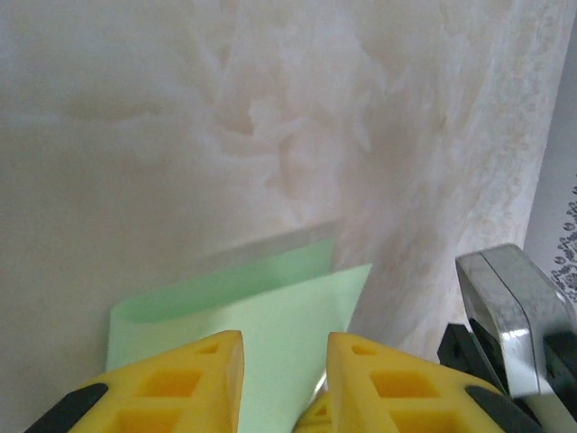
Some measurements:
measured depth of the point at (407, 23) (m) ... 0.16
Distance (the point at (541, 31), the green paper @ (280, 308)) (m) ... 0.37
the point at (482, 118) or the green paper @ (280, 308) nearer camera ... green paper @ (280, 308)
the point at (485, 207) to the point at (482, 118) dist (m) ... 0.10
